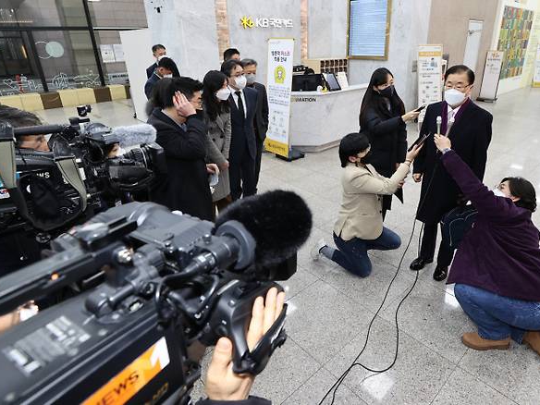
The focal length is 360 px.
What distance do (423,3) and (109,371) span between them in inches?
308

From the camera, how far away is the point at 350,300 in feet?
7.93

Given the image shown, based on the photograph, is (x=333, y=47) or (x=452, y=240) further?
(x=333, y=47)

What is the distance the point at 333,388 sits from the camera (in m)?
1.81

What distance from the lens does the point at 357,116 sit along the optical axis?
5.98m

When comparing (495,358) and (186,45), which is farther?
(186,45)

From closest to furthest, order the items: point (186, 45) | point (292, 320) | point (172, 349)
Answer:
point (172, 349)
point (292, 320)
point (186, 45)

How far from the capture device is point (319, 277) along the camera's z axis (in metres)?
2.68

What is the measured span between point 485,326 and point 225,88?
8.04ft

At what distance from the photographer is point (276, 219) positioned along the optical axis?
79 centimetres

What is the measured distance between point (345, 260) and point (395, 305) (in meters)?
0.47

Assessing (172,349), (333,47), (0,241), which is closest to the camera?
(172,349)

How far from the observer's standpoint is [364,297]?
2449mm

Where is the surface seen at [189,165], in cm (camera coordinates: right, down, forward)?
(-52, -24, 232)

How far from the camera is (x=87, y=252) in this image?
0.57 metres

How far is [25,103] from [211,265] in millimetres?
11490

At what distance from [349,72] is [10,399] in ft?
27.1

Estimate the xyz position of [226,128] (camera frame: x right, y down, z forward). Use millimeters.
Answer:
(-383, -651, 3146)

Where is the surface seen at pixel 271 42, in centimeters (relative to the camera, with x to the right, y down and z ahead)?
(2, -220, 491)

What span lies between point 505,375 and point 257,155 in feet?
8.87

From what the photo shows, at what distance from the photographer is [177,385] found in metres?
0.63

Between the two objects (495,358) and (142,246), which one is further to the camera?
(495,358)

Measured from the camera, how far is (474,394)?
1749mm
